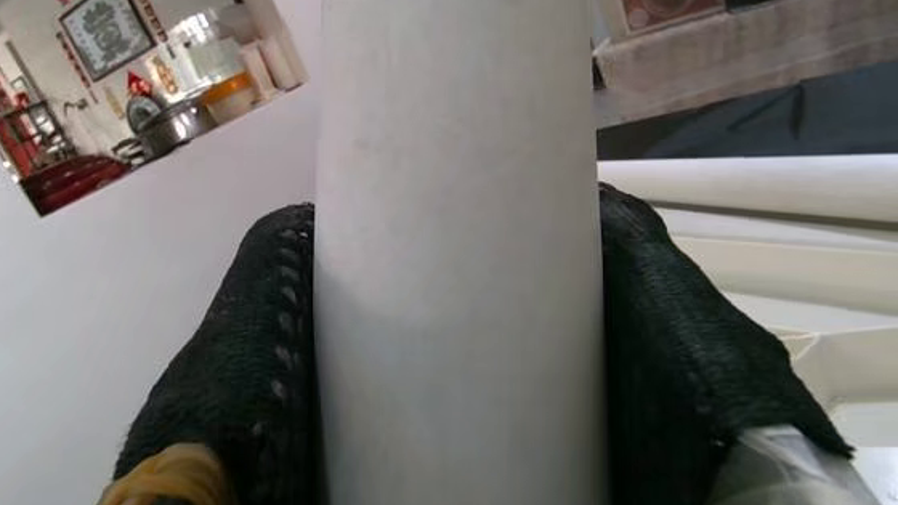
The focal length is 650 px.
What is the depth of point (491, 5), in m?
0.067
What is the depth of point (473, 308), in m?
0.067
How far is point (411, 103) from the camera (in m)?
0.065
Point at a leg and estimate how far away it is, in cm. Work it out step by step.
Pixel: (457, 233)
Edges: (317, 223), (597, 211)
Size in pixels = √((597 - 317)² + (223 - 211)²) = 280 px
Physical size ≈ 3.0 cm
Distance = focal length × physical size / size in pixels = 650 × 3.0 / 280 = 7.0 cm
